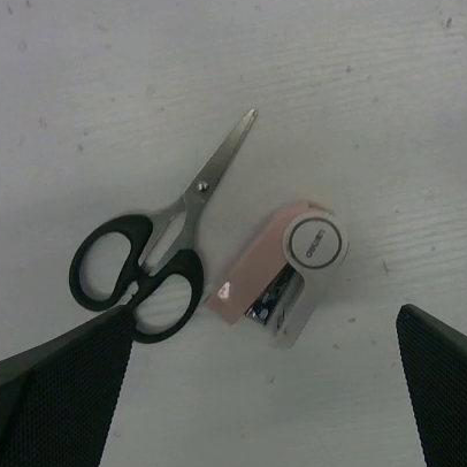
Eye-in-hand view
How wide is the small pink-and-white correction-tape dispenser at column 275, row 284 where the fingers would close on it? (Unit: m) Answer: about 0.038 m
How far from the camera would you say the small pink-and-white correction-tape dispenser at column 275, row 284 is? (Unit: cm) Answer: about 19.6 cm
